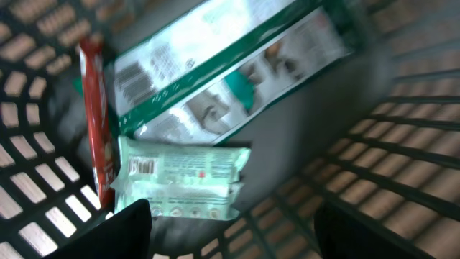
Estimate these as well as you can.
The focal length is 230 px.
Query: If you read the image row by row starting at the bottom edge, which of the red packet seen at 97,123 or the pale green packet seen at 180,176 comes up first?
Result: the pale green packet
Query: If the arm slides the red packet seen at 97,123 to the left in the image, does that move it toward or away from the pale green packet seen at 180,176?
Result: away from
